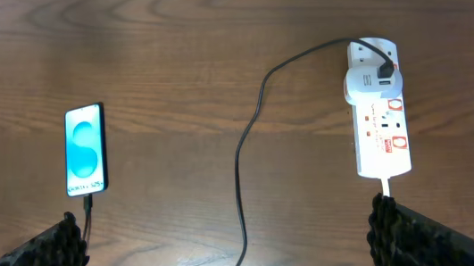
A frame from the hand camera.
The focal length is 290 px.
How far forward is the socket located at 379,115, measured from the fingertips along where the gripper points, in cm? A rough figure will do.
30 cm
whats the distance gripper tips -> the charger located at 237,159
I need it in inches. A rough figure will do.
14 in
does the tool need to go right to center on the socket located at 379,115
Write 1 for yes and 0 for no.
1
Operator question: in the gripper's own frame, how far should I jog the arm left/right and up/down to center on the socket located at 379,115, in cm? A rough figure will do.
23 cm right, then 8 cm down
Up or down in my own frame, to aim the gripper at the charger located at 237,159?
down
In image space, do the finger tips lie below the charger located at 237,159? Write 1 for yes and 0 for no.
1
